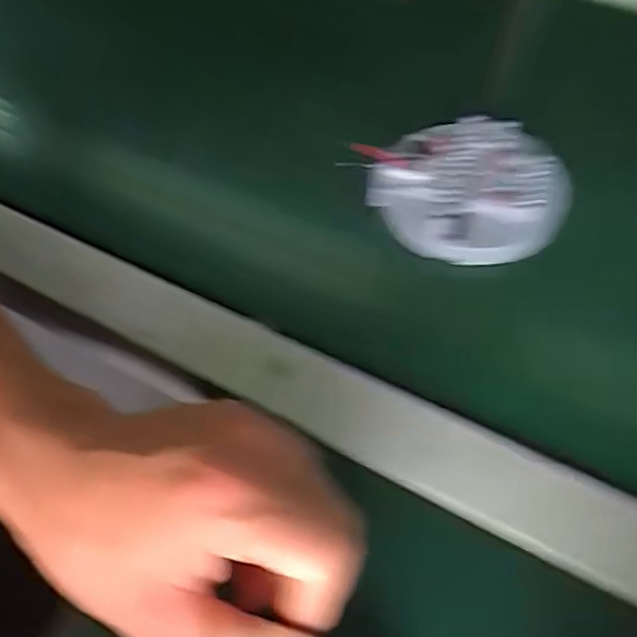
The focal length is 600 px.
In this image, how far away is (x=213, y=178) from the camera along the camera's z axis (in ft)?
3.560

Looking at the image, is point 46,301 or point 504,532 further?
point 46,301

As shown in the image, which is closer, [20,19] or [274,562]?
[274,562]

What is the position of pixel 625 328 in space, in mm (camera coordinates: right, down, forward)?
(486, 16, 952)

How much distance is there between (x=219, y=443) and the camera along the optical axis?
0.212 metres

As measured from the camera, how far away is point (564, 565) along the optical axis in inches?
9.95

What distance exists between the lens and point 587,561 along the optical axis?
0.822 ft

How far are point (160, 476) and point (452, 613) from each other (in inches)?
5.58

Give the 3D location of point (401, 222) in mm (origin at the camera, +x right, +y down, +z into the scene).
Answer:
(48, -55, 346)

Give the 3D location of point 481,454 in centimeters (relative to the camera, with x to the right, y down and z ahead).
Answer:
(7.5, 6.3, 27.6)

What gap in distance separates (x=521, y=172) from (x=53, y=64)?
2.680ft

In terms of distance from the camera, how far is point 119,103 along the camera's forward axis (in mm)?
916

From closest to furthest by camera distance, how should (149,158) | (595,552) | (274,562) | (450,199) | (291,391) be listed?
1. (274,562)
2. (595,552)
3. (291,391)
4. (450,199)
5. (149,158)

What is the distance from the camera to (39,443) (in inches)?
8.82

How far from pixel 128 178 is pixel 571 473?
896mm

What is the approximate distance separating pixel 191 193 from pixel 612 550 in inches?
38.60

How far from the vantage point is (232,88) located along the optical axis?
81.3cm

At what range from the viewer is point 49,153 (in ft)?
3.271

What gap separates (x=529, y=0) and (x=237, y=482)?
1.736 feet

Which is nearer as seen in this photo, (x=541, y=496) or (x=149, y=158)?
(x=541, y=496)

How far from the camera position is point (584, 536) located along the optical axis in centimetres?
25.3

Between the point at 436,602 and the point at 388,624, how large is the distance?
2.3 centimetres

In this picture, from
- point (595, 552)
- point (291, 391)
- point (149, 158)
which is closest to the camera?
point (595, 552)
